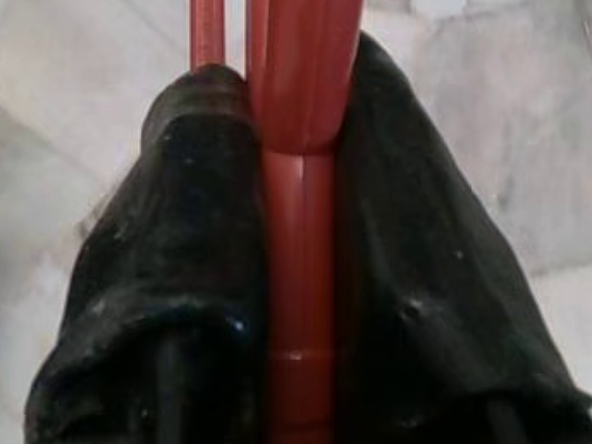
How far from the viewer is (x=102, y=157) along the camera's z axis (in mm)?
788

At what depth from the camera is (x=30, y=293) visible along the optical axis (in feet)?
2.402

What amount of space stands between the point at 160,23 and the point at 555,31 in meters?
0.480

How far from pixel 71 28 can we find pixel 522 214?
0.580m

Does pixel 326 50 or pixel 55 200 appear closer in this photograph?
pixel 326 50

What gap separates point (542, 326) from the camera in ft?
0.212

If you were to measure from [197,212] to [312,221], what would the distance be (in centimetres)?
1.3

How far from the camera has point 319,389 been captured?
6.8cm

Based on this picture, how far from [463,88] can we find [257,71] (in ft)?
2.566

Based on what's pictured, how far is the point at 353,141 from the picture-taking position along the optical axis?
0.225ft

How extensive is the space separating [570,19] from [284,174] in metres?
0.871

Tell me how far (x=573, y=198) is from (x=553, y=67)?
0.536 ft

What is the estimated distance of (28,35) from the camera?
0.833 metres

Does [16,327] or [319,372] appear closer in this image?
[319,372]

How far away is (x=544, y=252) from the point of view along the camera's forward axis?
0.749m

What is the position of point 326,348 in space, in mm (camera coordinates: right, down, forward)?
(3, 12, 68)

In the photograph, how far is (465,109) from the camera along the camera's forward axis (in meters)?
0.802

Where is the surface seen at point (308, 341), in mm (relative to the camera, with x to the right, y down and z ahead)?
(1, 11, 67)

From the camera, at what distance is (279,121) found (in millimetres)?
67

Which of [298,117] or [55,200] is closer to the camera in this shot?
[298,117]

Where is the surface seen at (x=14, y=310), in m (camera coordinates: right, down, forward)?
(-0.299, 0.093, 0.725)
